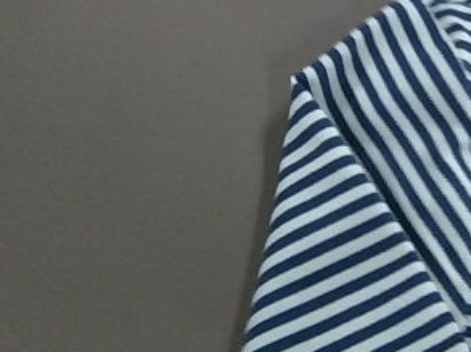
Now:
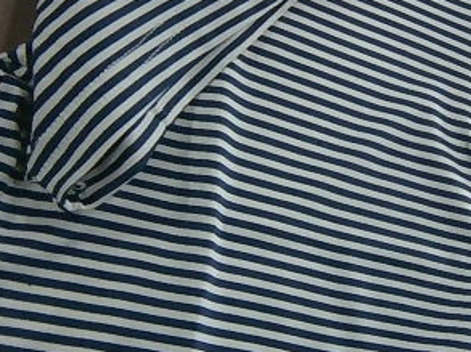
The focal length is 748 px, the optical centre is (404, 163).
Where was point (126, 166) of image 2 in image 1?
out of view
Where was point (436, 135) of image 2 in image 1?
out of view
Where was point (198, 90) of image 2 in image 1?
out of view
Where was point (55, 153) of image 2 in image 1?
out of view
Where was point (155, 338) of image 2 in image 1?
out of view
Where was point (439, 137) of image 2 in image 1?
out of view
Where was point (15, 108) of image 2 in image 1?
out of view
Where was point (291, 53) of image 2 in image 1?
out of view
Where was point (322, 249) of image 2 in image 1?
out of view
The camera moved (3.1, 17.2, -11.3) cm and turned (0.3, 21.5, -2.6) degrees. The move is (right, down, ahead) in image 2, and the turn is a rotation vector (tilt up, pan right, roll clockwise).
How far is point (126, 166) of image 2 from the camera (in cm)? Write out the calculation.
Match in image 1: out of view, so can't triangulate
Depth by eye ≈ 27.0 cm
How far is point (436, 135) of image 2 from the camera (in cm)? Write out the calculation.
Match in image 1: out of view, so can't triangulate
Depth by eye ≈ 35.7 cm
